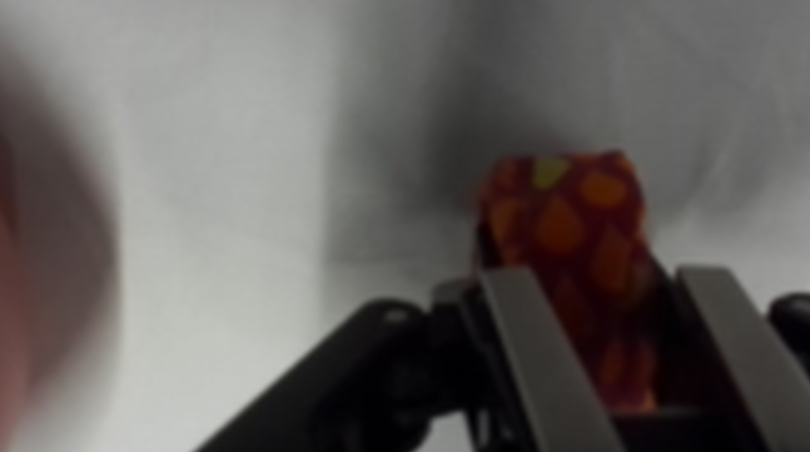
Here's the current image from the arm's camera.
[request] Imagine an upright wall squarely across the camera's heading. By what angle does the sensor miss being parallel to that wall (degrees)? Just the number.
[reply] 69
